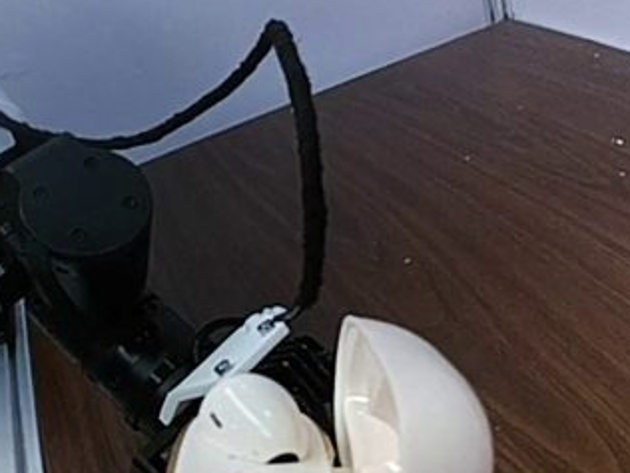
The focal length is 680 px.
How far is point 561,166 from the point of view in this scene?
1.824 ft

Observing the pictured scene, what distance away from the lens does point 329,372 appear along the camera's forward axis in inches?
9.90

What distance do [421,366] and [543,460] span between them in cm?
28.6

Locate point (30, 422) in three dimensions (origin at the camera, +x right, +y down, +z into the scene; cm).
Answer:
(-19.3, 13.2, 42.8)

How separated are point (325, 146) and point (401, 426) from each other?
0.62 metres

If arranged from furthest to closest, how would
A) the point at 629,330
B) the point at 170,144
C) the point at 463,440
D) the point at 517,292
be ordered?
the point at 170,144 → the point at 517,292 → the point at 629,330 → the point at 463,440

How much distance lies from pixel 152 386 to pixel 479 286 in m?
0.24

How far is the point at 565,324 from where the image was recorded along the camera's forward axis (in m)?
0.41

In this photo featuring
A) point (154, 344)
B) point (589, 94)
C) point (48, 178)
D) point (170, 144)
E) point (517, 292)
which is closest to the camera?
point (48, 178)

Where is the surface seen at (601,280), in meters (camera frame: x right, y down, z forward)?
(0.193, 0.032, 0.430)

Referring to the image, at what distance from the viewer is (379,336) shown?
94 millimetres

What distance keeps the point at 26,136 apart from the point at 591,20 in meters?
0.72

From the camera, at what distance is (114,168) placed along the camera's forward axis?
0.28 meters

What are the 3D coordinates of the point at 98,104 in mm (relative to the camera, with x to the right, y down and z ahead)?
(-255, -154, 759)

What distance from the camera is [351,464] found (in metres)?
0.09

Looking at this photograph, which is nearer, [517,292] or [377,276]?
[517,292]

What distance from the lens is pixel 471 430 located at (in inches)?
2.97

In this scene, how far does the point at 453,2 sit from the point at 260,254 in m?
0.56

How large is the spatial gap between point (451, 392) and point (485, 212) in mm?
464

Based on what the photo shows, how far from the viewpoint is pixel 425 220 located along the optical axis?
539 millimetres

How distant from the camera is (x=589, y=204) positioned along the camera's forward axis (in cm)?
50.1

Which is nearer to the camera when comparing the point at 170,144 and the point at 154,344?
the point at 154,344

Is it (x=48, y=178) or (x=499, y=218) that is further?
(x=499, y=218)
